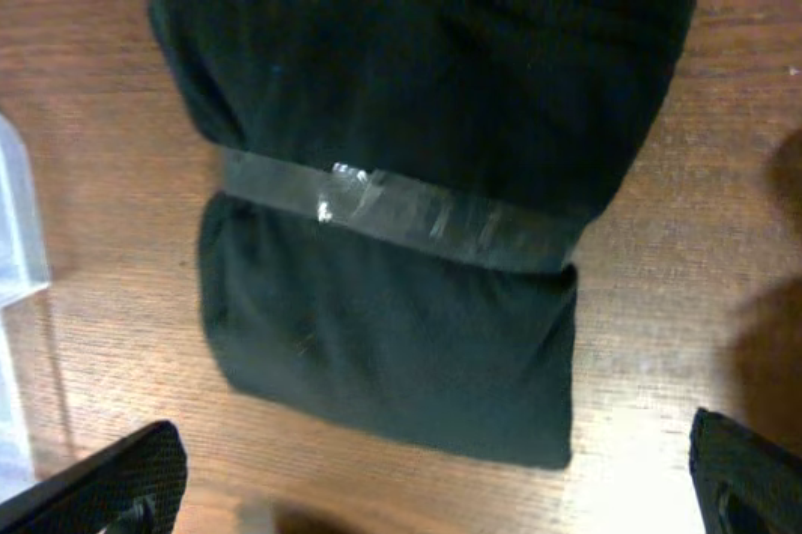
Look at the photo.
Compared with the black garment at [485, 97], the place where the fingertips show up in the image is lower.
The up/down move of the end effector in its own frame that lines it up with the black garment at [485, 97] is 61 millimetres up.
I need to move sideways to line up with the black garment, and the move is 16 millimetres to the right.
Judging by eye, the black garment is 110 millimetres from the camera.
